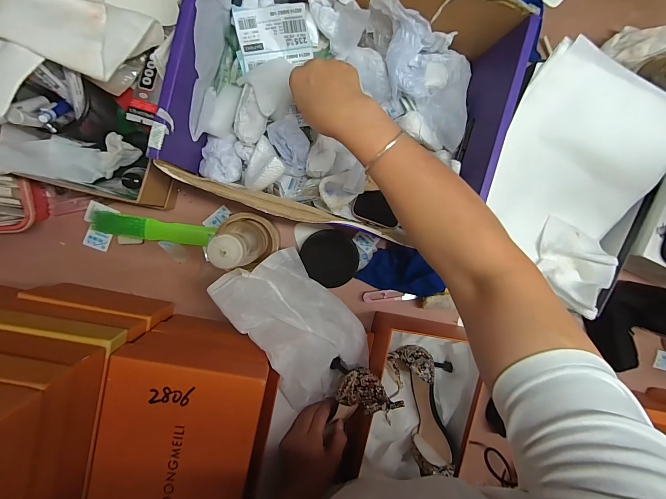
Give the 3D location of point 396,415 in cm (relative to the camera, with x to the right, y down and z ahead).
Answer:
(11.1, 29.3, 56.6)

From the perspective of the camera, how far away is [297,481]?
487mm

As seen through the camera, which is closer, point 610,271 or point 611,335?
point 610,271

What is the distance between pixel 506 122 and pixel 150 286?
57.8cm

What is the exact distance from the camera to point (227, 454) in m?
0.37

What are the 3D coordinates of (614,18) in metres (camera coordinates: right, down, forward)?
(0.483, -0.395, 0.552)

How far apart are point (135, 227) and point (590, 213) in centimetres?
71.7

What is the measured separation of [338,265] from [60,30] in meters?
0.44

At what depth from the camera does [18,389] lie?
0.25 meters

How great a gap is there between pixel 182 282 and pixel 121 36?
33.6 cm

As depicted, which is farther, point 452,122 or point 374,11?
point 452,122

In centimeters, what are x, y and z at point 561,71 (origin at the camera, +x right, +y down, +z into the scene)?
(31.5, -24.5, 44.3)

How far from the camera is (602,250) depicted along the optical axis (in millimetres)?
500

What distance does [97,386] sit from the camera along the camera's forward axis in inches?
13.62

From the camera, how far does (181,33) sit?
355mm

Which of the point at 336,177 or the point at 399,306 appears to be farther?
the point at 399,306

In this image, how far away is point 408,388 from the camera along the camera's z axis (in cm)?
56.7

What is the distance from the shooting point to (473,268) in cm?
29.3

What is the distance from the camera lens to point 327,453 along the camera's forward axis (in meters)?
0.47

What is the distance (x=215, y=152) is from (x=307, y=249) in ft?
0.66

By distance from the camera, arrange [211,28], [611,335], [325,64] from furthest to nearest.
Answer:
[611,335], [211,28], [325,64]

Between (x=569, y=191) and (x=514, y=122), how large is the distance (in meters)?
0.15

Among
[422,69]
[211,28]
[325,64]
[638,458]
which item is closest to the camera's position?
[638,458]
